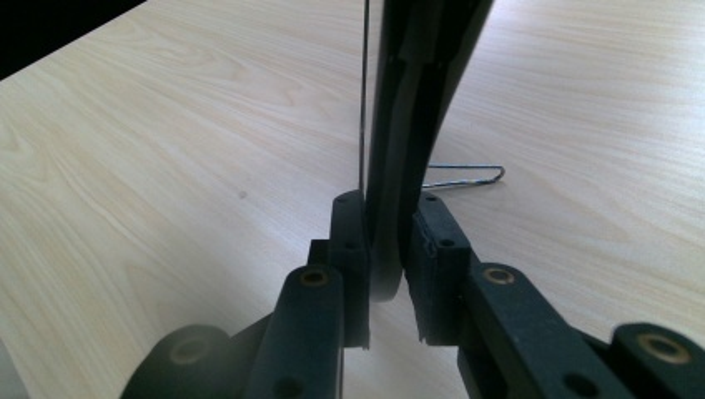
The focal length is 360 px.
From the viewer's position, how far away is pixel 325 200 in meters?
0.23

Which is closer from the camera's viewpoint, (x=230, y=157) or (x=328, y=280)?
(x=328, y=280)

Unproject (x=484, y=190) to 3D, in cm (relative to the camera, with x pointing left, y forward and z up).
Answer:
(-7.8, 21.3, 0.5)

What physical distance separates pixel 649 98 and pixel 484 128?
4.21 inches

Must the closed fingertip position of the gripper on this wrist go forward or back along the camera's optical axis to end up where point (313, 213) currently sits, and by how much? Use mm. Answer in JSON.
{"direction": "forward", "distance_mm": 111}

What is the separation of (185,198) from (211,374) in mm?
221

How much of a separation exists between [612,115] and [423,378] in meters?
0.20

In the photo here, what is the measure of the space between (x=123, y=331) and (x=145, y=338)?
0.01 m

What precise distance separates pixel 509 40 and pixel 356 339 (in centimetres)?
30.1

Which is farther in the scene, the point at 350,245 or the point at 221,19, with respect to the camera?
the point at 221,19

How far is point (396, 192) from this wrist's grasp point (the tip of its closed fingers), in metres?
0.03

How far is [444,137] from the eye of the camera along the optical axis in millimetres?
245

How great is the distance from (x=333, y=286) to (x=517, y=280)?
36mm

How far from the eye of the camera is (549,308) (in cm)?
6.2

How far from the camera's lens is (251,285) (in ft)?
0.66

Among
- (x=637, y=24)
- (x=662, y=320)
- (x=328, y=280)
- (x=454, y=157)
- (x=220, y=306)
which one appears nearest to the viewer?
(x=328, y=280)

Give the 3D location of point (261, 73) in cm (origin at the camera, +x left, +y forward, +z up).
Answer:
(8.3, 33.3, 11.5)

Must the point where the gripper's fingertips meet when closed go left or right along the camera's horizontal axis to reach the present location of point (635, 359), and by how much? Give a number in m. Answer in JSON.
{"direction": "right", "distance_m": 0.033}

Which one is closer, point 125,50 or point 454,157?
point 454,157

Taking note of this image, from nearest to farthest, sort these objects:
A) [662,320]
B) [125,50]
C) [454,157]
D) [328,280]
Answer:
[328,280] < [662,320] < [454,157] < [125,50]

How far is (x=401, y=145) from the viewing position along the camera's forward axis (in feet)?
0.24

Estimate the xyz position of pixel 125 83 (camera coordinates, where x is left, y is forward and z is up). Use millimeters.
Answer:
(231, 366, 118)

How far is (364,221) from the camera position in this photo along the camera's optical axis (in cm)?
9.2

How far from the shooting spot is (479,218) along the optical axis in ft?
0.66

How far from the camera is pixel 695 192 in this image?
0.19m

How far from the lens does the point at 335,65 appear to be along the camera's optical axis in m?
0.32

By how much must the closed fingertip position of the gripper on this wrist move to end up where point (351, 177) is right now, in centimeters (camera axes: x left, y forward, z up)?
(0.9, 12.4, 2.1)
